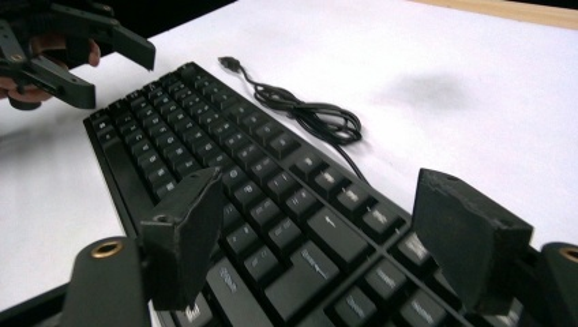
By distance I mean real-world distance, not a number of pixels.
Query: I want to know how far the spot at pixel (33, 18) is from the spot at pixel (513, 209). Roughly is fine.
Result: About 373 millimeters
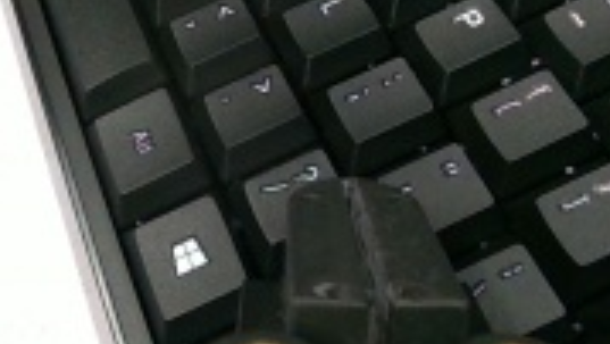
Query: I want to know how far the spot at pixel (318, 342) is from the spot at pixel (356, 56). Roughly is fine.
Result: About 71 millimeters
